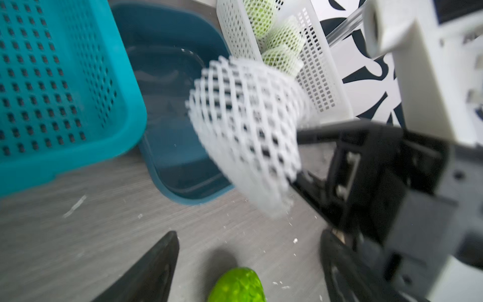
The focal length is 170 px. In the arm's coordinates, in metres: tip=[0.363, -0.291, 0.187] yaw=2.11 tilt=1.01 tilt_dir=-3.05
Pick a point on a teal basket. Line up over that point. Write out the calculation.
Teal basket: pixel (73, 109)
Spot straight below the gripper: (174, 229)
Offset right in the picture ≈ -0.134 m
Offset up in the picture ≈ 0.122 m
Picture right, in the arm's axes = (cos(yaw), sin(yaw)) = (cos(2.11), sin(2.11)) = (-0.513, 0.858)
Picture up, in the arm's axes = (-sin(yaw), cos(yaw)) = (-0.858, -0.513)
Move = offset right × picture right + offset up × picture up = -0.134 × (-0.513, 0.858) + 0.122 × (-0.858, -0.513) = (-0.036, -0.178) m
Goal = tip + move = (0.363, -0.291) + (-0.036, -0.178) = (0.327, -0.469) m
Length of the move = √((-0.036)² + (-0.178)²) = 0.182 m
Lined up before the move (within 0.02 m)? 0.182 ≥ 0.02, so no
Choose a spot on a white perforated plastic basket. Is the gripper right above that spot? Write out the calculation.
White perforated plastic basket: pixel (319, 80)
Spot straight below the gripper: (174, 229)
Offset right in the picture ≈ 0.277 m
Offset up in the picture ≈ 0.315 m
Picture right, in the arm's axes = (cos(yaw), sin(yaw)) = (cos(2.11), sin(2.11)) = (-0.513, 0.858)
Picture up, in the arm's axes = (-sin(yaw), cos(yaw)) = (-0.858, -0.513)
Move = offset right × picture right + offset up × picture up = 0.277 × (-0.513, 0.858) + 0.315 × (-0.858, -0.513) = (-0.412, 0.076) m
Goal = tip + move = (0.363, -0.291) + (-0.412, 0.076) = (-0.049, -0.215) m
Length of the move = √((-0.412)² + 0.076²) = 0.419 m
Lined up (within 0.02 m)? 0.419 ≥ 0.02, so no
